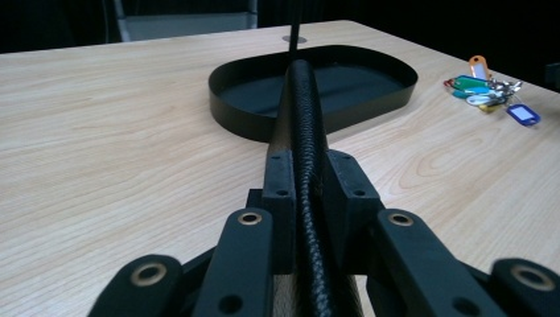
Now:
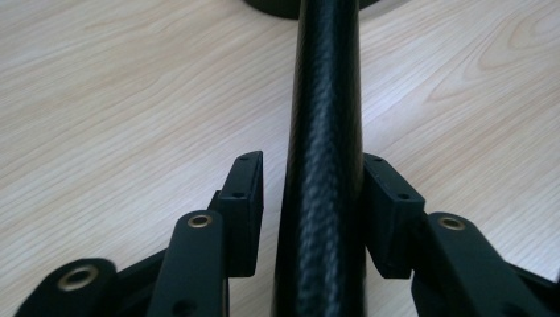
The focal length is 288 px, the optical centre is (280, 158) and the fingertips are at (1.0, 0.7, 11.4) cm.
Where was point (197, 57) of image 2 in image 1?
[175, 161]
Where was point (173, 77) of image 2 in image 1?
[151, 174]
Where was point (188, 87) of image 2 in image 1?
[164, 184]
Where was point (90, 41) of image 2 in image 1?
[75, 139]
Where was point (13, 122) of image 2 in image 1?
out of view
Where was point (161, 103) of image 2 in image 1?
[137, 195]
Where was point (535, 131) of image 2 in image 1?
[446, 234]
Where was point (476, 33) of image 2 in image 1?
[394, 163]
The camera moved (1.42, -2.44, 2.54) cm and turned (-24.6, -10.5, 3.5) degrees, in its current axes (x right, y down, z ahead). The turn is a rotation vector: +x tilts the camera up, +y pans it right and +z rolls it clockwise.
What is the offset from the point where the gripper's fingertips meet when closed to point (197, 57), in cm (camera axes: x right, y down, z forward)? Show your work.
Same point in image 1: (175, 161)
Lens distortion: small
Corrected for the turn = (175, 161) rotated by (24.6, 10.5, -3.5) degrees = (222, 38)
Parallax in x = 222 − 197 = 25 px
Pixels from centre = 222 − 280 = -58 px
Depth = (focal length × move right − pixels from centre × move ahead) ÷ parallax = (288 × 1.42 − (-58) × 2.54) ÷ 25 = (408.96 − (-147.32)) ÷ 25 = 556.28 ÷ 25 = 22.3 cm
Right of the camera = (x − centre x) × depth ÷ focal length = (197 − 280) × 22.3 ÷ 288 = -6.4 cm
Down from the camera = (y − centre y) × depth ÷ focal length = (57 − 158) × 22.3 ÷ 288 = -7.8 cm
Offset = (right, down, depth) − fingertips = (-6.4, -7.8, 22.3) − (1.0, 0.7, 11.4) = (-7.4, -8.5, 10.9) cm
Between the fingers? no
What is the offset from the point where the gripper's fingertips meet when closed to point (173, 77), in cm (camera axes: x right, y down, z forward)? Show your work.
Same point in image 1: (151, 174)
Lens distortion: small
Corrected for the turn = (151, 174) rotated by (24.6, 10.5, -3.5) degrees = (202, 54)
Parallax in x = 202 − 173 = 29 px
Pixels from centre = 202 − 280 = -78 px
Depth = (focal length × move right − pixels from centre × move ahead) ÷ parallax = (288 × 1.42 − (-78) × 2.54) ÷ 29 = (408.96 − (-198.12)) ÷ 29 = 607.08 ÷ 29 = 20.9 cm
Right of the camera = (x − centre x) × depth ÷ focal length = (173 − 280) × 20.9 ÷ 288 = -7.8 cm
Down from the camera = (y − centre y) × depth ÷ focal length = (77 − 158) × 20.9 ÷ 288 = -5.9 cm
Offset = (right, down, depth) − fingertips = (-7.8, -5.9, 20.9) − (1.0, 0.7, 11.4) = (-8.8, -6.6, 9.5) cm
Between the fingers? no
